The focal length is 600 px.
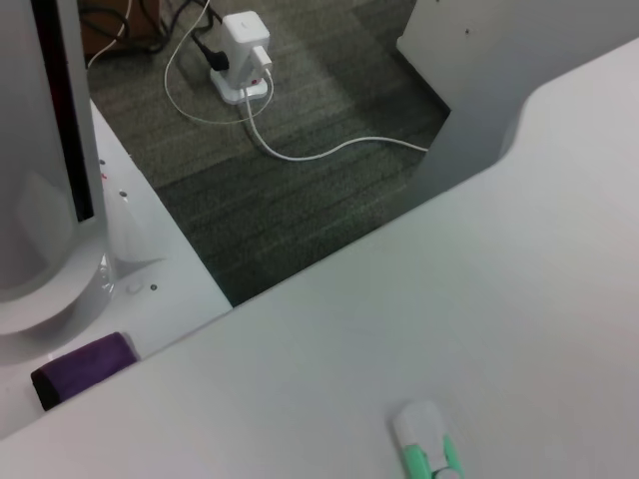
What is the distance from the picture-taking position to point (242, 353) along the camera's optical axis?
0.21 metres

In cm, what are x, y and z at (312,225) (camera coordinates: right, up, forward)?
(-2.8, 3.0, 114.5)

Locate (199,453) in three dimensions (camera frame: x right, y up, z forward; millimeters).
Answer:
(-40, -66, 189)

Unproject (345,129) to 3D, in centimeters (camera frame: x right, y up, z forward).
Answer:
(4.1, 23.5, 127.4)

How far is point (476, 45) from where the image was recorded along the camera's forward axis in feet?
3.87

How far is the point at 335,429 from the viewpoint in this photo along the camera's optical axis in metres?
0.20

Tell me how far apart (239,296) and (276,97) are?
462 mm

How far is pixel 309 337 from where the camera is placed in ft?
0.71

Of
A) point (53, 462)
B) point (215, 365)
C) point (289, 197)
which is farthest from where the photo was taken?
point (289, 197)

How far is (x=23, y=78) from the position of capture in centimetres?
40.5

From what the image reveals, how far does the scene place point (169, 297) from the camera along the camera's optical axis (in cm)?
75.3

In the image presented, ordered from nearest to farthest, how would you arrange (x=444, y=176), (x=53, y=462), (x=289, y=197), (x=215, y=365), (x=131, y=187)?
(x=53, y=462) → (x=215, y=365) → (x=131, y=187) → (x=444, y=176) → (x=289, y=197)

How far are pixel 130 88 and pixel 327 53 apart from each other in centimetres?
44.3

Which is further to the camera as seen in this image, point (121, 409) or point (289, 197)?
point (289, 197)

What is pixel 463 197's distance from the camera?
0.864 feet

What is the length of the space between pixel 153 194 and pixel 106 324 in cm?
19.0

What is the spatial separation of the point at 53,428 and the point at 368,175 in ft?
3.54

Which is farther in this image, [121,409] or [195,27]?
[195,27]

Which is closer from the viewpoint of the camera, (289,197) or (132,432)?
(132,432)

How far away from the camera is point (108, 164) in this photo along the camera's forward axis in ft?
2.68

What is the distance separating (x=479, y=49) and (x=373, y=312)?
1069 mm

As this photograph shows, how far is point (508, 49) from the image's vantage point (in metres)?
0.79

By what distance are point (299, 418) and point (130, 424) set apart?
0.05 meters
